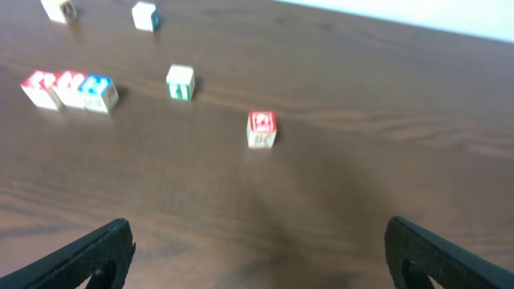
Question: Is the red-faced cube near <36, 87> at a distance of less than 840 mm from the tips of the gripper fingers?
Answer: Yes.

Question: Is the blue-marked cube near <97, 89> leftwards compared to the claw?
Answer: Yes.

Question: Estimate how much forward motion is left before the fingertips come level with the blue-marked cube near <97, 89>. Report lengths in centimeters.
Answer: 23.0

